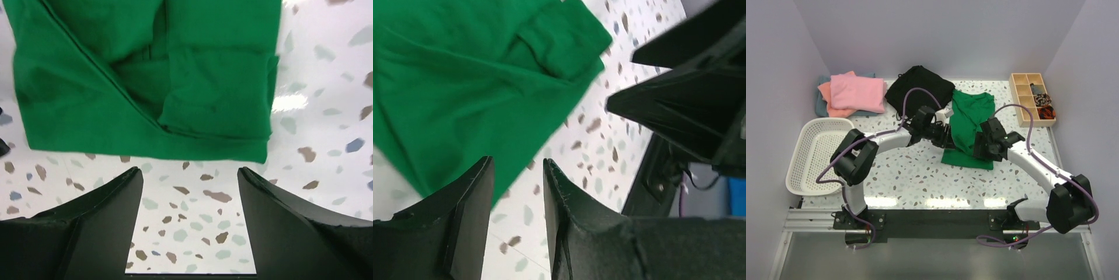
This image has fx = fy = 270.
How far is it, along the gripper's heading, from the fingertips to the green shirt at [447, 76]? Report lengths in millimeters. Roughly 68 mm
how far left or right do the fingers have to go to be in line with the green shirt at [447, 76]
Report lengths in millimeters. 52 mm to the left
